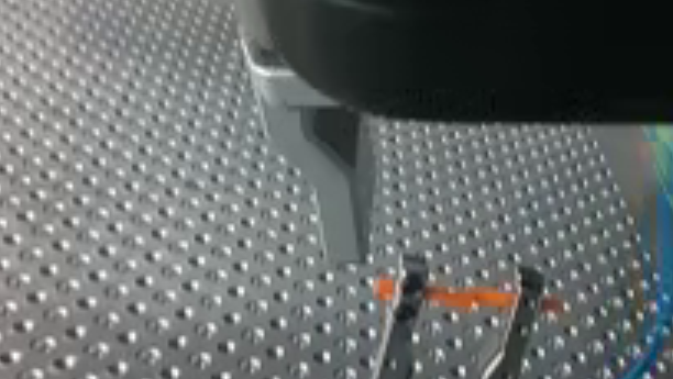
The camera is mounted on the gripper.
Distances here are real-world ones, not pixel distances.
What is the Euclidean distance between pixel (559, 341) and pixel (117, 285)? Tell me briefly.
Straight-line distance, pixel (559, 341) to pixel (117, 285): 0.204 m.
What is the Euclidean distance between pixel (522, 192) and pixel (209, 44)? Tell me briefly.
Straight-line distance, pixel (522, 192) to pixel (209, 44): 0.251 m.
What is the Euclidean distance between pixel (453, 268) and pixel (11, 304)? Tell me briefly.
Straight-line distance, pixel (453, 268) to pixel (11, 304): 0.205 m.
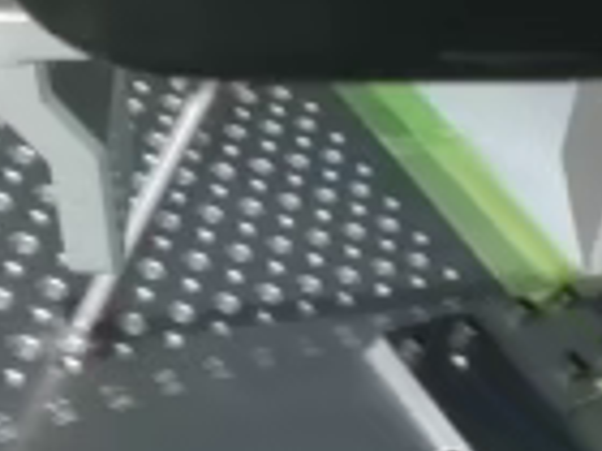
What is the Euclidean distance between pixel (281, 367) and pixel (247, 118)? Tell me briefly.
Straight-line distance, pixel (281, 367) to pixel (247, 118): 0.136 m.
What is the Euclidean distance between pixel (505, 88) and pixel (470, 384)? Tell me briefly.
Straight-line distance, pixel (505, 88) to pixel (470, 384): 0.235 m.
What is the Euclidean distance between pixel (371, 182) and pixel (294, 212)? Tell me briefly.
Straight-line distance, pixel (371, 182) to pixel (294, 212): 0.052 m.
